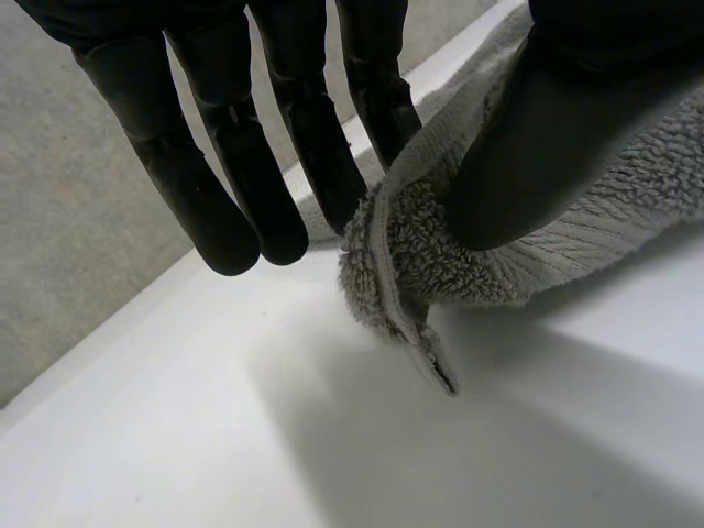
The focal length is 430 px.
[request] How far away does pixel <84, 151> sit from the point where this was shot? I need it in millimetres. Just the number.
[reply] 537
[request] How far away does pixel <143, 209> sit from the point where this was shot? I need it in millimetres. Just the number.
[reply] 578
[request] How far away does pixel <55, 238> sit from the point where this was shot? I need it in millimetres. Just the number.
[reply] 539
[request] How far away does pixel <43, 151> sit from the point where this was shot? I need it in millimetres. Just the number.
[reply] 518
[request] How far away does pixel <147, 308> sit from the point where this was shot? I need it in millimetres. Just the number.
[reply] 469
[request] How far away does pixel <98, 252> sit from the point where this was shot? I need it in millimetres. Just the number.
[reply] 563
